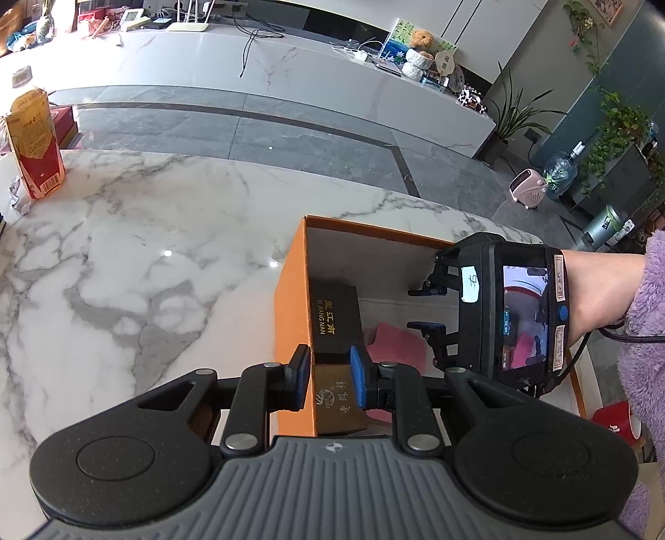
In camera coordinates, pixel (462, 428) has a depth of 7.2 cm.
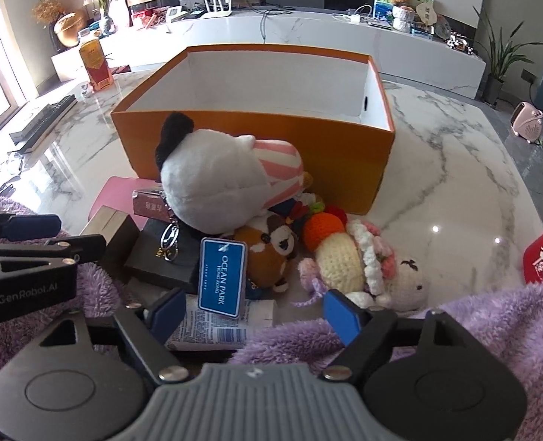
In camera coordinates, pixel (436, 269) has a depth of 27.1 cm.
